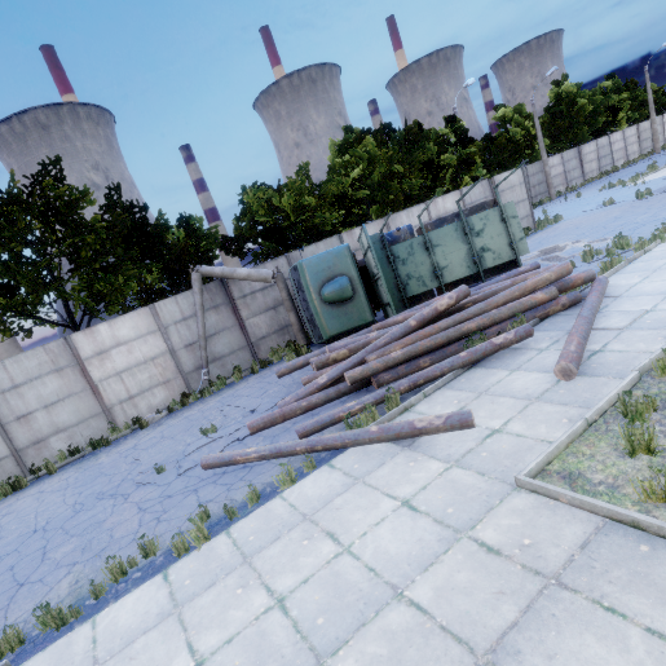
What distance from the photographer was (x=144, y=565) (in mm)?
5942

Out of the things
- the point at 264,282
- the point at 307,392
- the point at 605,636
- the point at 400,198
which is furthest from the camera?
the point at 400,198

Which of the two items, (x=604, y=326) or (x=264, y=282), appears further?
(x=264, y=282)

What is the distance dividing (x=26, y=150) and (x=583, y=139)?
3494 inches

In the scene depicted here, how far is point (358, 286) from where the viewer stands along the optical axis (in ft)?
45.6

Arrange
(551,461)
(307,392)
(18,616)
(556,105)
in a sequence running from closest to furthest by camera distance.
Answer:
1. (551,461)
2. (18,616)
3. (307,392)
4. (556,105)

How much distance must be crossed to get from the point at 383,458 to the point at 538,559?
2943 mm

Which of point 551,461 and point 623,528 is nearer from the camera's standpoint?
point 623,528

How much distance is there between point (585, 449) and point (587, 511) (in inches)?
46.3

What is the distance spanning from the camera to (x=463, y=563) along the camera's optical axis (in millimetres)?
4236

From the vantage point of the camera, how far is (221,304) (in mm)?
16141

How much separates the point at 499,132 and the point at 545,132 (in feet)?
15.7

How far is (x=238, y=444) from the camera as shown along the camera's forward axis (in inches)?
368

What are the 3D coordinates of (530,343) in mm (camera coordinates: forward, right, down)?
(9326, 4282, 262)

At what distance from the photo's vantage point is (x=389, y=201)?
21.4 meters

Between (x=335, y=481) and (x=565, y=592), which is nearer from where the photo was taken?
(x=565, y=592)

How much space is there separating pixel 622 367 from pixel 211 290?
1317 cm

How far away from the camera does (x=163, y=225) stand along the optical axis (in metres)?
18.5

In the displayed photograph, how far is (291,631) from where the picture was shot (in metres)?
4.05

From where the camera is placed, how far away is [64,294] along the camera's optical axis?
1501 centimetres

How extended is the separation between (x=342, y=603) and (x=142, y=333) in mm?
12922

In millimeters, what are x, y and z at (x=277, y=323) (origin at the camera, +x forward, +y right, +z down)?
(17304, -2381, -330)

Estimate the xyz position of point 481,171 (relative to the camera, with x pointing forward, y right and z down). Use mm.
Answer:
(27211, 9169, -9973)
